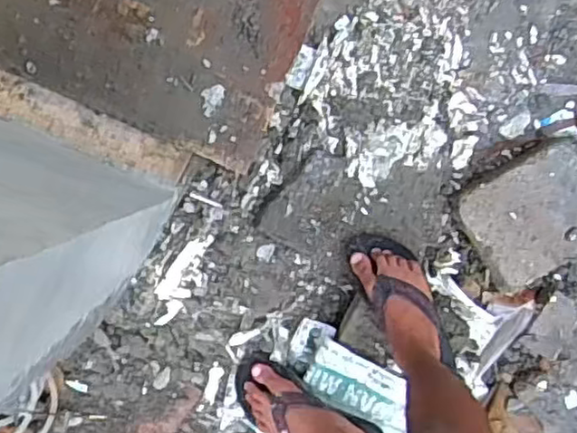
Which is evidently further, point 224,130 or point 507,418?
point 507,418

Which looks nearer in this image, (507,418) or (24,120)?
(24,120)

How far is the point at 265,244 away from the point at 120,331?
0.318 meters

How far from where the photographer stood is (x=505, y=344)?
1.180 meters

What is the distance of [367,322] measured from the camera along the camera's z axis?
115.7 cm

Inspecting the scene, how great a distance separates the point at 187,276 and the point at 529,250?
59.5cm

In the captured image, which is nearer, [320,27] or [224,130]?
[224,130]

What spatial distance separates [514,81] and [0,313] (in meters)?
0.987

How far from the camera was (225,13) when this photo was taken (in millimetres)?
999

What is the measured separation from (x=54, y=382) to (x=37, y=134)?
1.530 feet

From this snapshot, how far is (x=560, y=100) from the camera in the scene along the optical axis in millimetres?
1188

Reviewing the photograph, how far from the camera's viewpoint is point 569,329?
3.903 ft

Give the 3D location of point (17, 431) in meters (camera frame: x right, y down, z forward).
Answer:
(-0.477, 0.379, 1.224)

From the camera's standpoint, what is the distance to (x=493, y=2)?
1177mm

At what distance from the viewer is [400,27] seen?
1.160 metres

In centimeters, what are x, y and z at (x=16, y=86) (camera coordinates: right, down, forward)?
(-40.8, -19.7, 102.5)

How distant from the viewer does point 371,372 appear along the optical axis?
1.142m

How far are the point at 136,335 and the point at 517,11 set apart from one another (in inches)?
35.73

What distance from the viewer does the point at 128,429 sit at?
4.105ft

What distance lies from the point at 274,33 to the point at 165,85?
0.182 metres

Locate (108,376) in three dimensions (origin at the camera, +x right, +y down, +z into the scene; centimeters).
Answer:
(-32.3, 28.7, 123.2)
